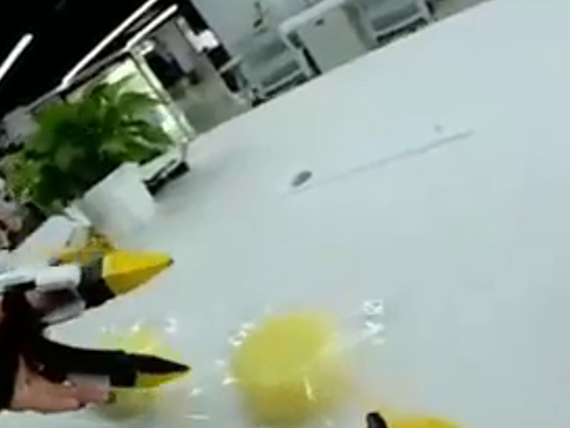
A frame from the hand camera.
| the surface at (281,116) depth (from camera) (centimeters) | 100.6 |
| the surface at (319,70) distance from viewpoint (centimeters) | 331.1 |
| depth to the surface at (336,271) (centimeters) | 40.9 |
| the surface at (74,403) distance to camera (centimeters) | 28.7 |
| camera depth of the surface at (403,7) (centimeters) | 285.7 |
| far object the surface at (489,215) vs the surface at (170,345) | surface at (170,345) |
